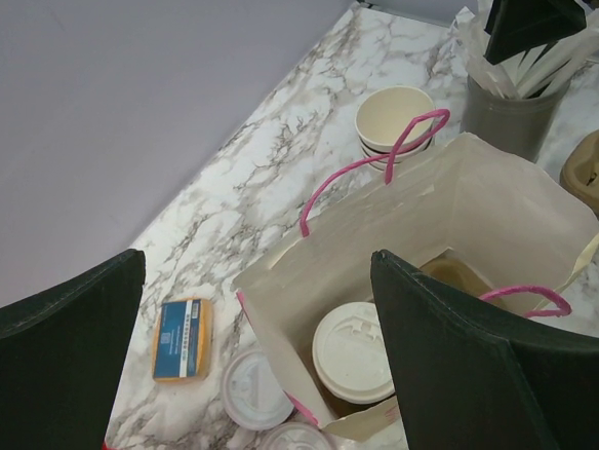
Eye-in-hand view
the tan paper bag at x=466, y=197 approach-axis distance ahead of gripper	15.3 cm.
the tan paper bag sideways distance from gripper	17.7 cm to the right.
